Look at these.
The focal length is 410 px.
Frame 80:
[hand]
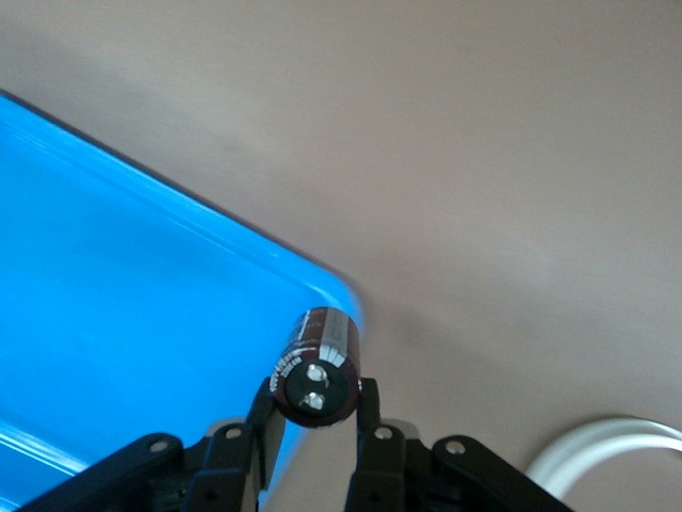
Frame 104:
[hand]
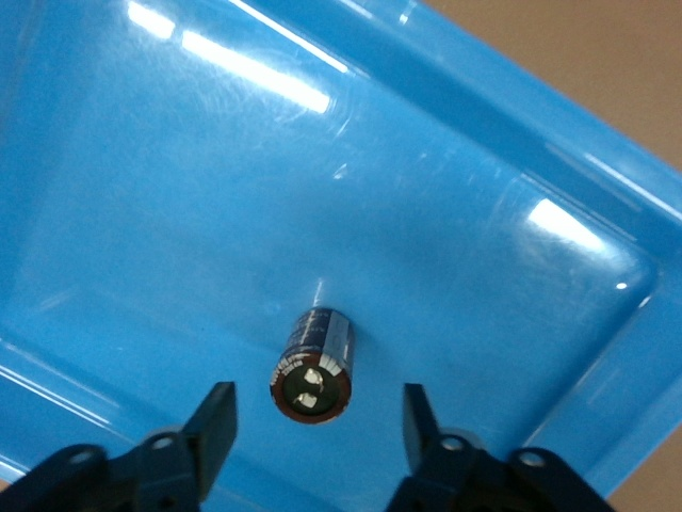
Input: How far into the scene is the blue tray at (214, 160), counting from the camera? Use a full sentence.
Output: The distance from the camera to the blue tray at (214, 160) is 6.9 inches.
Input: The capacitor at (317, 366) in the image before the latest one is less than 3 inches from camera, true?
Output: no
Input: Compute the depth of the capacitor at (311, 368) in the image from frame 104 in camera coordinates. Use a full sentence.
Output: Along the camera's viewing axis, the capacitor at (311, 368) in the image from frame 104 is 5.7 inches out.
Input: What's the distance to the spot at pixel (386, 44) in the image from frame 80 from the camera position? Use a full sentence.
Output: The spot at pixel (386, 44) in the image from frame 80 is at a depth of 10.7 inches.
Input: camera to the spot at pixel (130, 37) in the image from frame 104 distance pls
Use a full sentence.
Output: The depth of the spot at pixel (130, 37) in the image from frame 104 is 6.4 inches.
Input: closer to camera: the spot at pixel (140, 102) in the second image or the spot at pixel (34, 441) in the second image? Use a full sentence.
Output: For the spot at pixel (140, 102) in the second image versus the spot at pixel (34, 441) in the second image, closer to the camera is the spot at pixel (140, 102) in the second image.
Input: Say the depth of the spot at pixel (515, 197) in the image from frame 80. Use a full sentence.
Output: Along the camera's viewing axis, the spot at pixel (515, 197) in the image from frame 80 is 11.4 inches out.
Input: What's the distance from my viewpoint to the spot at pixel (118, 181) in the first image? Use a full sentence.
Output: The z-distance from the camera to the spot at pixel (118, 181) in the first image is 10.1 inches.
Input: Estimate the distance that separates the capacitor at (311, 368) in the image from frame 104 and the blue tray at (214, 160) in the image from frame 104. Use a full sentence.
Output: Taking depth into account, the capacitor at (311, 368) in the image from frame 104 and the blue tray at (214, 160) in the image from frame 104 are 3.8 inches apart.
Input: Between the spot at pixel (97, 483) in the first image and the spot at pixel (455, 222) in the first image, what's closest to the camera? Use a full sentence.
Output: Of the two, the spot at pixel (97, 483) in the first image and the spot at pixel (455, 222) in the first image, the one nearest the camera is the spot at pixel (97, 483) in the first image.
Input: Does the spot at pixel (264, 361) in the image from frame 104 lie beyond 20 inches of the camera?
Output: no
